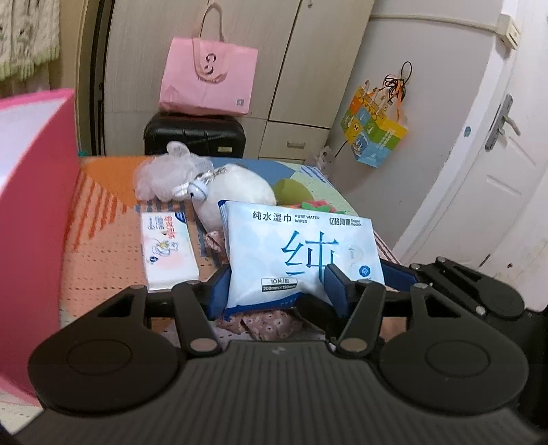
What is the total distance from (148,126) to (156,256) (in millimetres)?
732

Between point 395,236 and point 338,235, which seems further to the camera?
point 395,236

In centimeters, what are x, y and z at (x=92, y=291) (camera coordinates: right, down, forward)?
(-14.6, 6.3, 15.7)

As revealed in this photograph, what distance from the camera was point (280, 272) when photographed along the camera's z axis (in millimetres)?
147

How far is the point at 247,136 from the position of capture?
1.081m

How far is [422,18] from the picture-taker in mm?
630

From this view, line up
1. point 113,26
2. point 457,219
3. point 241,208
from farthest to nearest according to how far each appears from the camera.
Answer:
point 457,219 > point 113,26 > point 241,208

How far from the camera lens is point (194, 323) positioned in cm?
7.3

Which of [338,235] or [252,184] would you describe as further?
[252,184]

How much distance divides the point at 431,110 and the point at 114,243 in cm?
87.7

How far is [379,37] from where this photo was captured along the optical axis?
86.6 cm

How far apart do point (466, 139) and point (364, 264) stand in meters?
0.711

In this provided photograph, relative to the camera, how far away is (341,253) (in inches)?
6.52

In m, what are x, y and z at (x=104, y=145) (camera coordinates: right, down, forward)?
(-0.714, -0.275, 0.860)

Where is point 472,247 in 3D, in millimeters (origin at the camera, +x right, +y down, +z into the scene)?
(964, 176, 986)

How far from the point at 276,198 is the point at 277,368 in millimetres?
244

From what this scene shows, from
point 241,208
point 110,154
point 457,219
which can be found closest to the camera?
point 241,208

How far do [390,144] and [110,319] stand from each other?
0.902m

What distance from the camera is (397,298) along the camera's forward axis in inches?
3.49

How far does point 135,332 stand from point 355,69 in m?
1.264

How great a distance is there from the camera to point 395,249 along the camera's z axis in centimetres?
84.5

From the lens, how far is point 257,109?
3.315 feet

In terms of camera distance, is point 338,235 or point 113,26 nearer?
point 338,235
